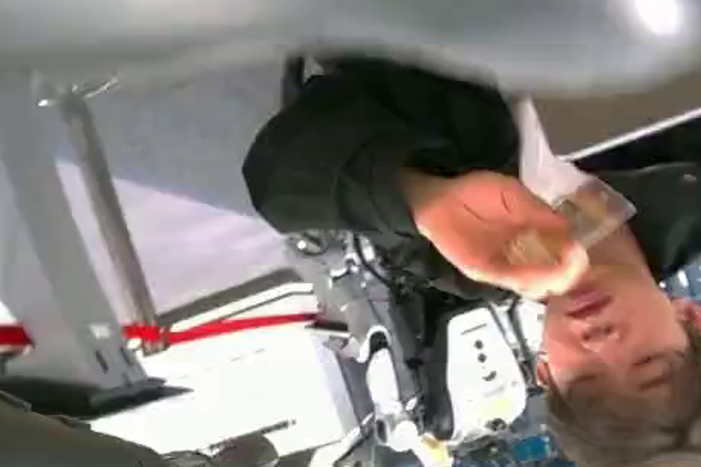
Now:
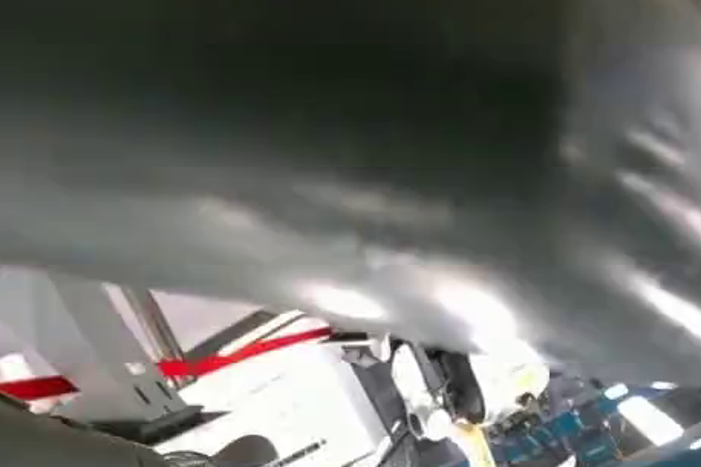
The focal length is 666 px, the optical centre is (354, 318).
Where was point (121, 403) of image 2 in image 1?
[78, 366]
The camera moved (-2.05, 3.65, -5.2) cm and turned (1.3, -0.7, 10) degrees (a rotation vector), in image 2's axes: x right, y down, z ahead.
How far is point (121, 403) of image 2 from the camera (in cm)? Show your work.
Match in image 1: (78, 366)
Lens distortion: small
With the camera's turn undone = (78, 366) rotated by (-1.3, 0.7, -10) degrees = (101, 427)
Disparity in y = 427 − 403 = 24 px
Pixels from centre = 427 − 318 = 109 px
Depth = (focal length × move down − pixels from centre × move ahead) / disparity = (666 × 3.65 − 109 × (-5.2)) / 24 = (2430.9 − (-566.8)) / 24 = 2997.7 / 24 = 124.9 cm
